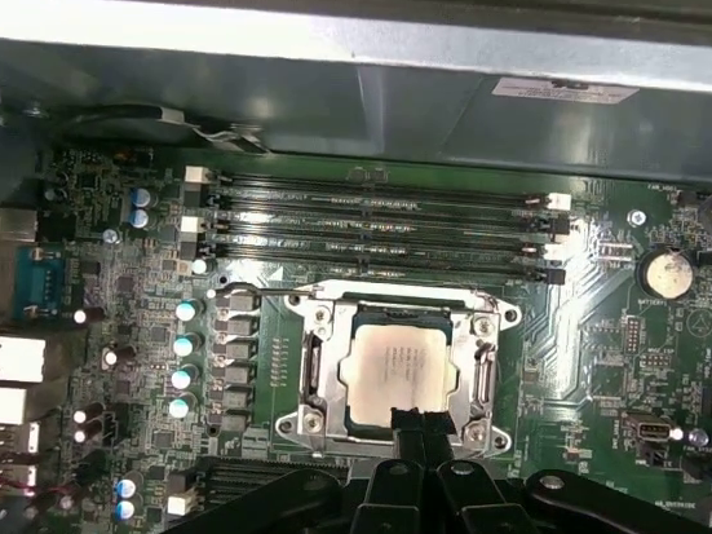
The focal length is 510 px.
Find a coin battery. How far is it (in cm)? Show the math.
Position in the image: (663, 270)
Endpoints: (646, 253), (685, 292)
Size in the image = sqrt((685 - 646)**2 + (292 - 253)**2) = 55 px
Actual size ~ 2.3 cm
Distance from the camera = focal length * actual size / size in the image = 510 * 2.3 / 55 = 21.3 cm
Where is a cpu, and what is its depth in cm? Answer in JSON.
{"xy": [399, 367], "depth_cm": 21.7}
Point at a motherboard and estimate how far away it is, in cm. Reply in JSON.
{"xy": [586, 348], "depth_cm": 22.6}
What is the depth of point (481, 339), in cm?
22.0
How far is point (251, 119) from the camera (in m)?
0.186
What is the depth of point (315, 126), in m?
0.189
